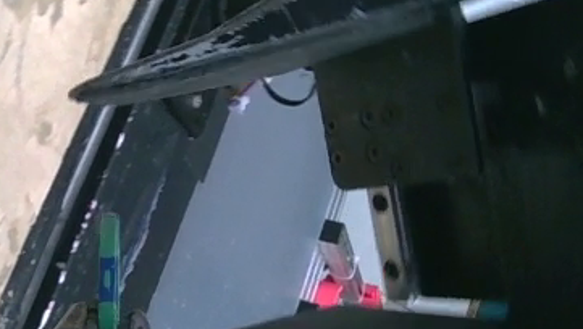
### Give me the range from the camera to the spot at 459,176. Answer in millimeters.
The camera is 180 millimeters from the spot at 459,176.

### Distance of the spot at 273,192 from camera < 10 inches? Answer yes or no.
No.

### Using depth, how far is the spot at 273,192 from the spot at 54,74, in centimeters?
They're about 38.4 centimeters apart.

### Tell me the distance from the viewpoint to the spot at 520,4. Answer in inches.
The camera is 6.3 inches from the spot at 520,4.

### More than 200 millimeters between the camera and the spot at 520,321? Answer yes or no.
No.

